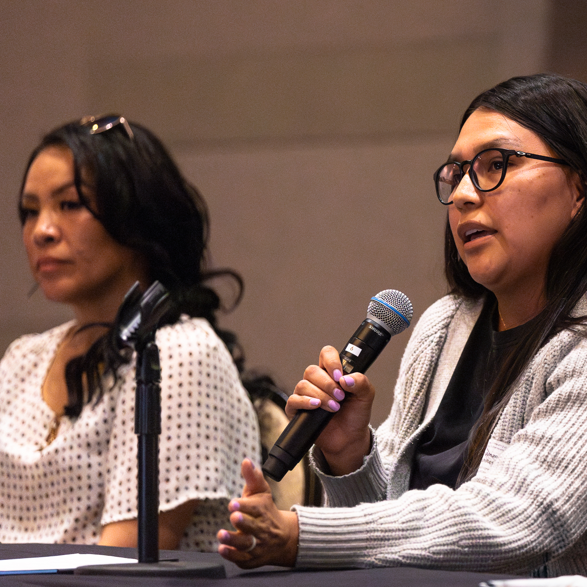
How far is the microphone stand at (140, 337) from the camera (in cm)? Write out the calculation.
Edge pixels: (157, 280), (150, 576)
True size ≈ 27.2 cm
Size in pixels = √((157 - 150)² + (576 - 280)²) = 296 px
Focal length ≈ 4950 px
Distance = focal length × true size / size in pixels = 4950 × 27.2 / 296 = 454.9 cm
